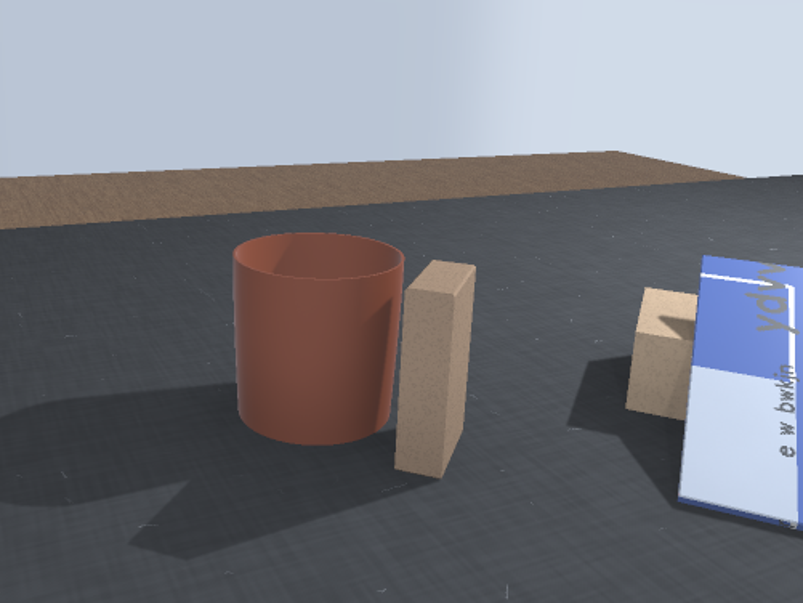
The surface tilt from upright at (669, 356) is 0°.
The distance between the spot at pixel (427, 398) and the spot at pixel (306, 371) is 0.046 meters.
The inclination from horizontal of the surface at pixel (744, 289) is 27°.
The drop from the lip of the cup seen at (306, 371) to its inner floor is 0.064 meters.
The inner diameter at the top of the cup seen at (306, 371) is 0.065 meters.
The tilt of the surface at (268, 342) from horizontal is 88°.
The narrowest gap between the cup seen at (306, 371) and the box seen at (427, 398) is 0.011 meters.
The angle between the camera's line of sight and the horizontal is 19°.
